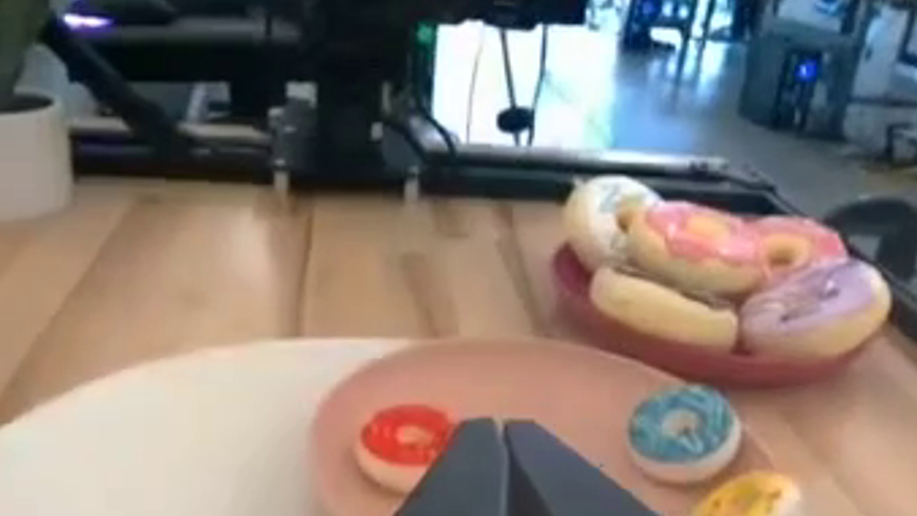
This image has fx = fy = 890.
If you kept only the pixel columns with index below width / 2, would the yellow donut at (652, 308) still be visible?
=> No.
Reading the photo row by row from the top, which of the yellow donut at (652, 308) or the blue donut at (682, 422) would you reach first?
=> The yellow donut.
